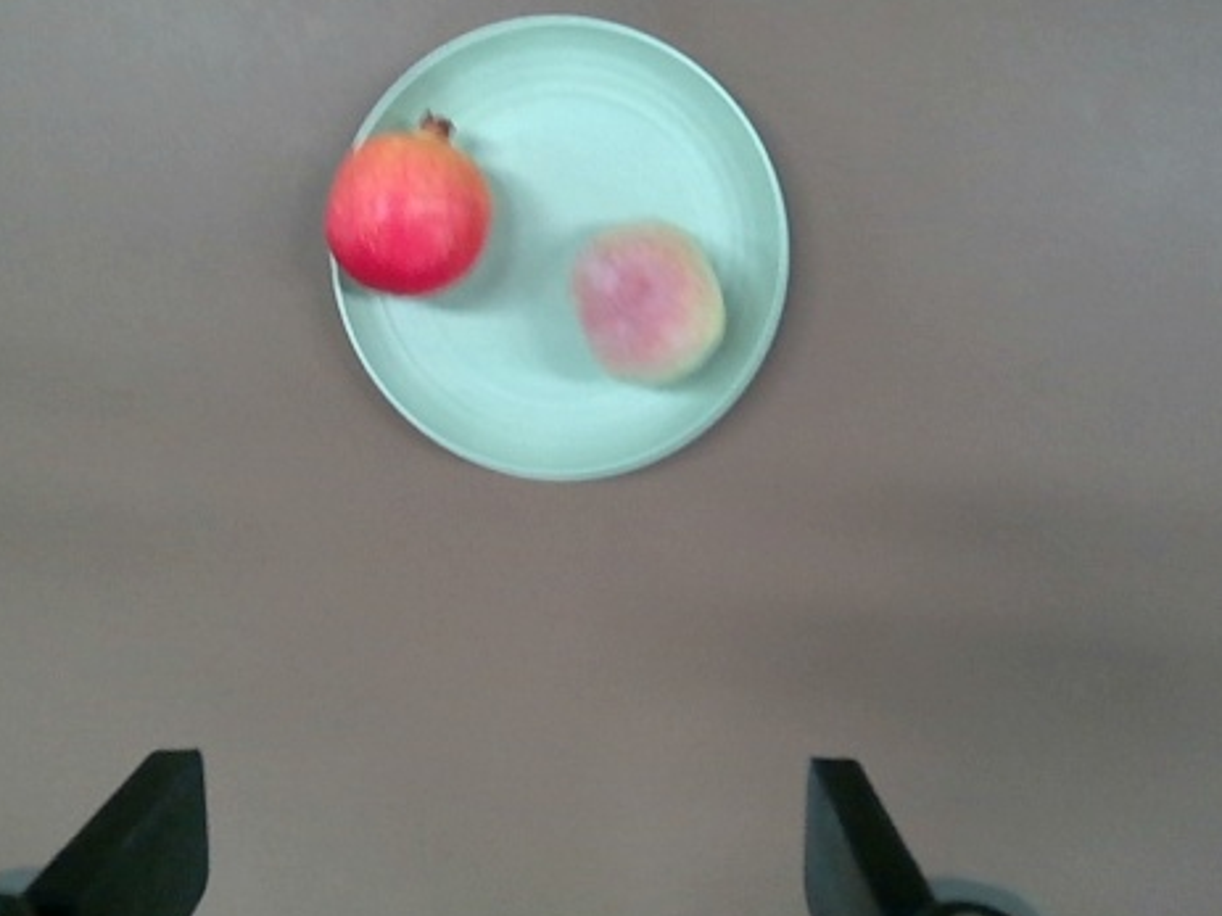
Query: If an object at the centre and the pomegranate seen at <407, 217> were listed from right to left, would the pomegranate seen at <407, 217> be listed before or after the centre object?
[A] before [B] after
Result: B
Query: If someone looks at a mirrored copy of this photo, which side, right or left, should they search for the pomegranate seen at <407, 217>?
[A] left [B] right
Result: B
